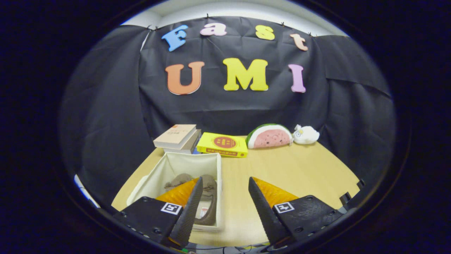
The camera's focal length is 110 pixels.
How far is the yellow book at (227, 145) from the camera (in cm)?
57.9
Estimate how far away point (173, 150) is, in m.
0.510
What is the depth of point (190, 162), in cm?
34.0
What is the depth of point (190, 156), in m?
0.333
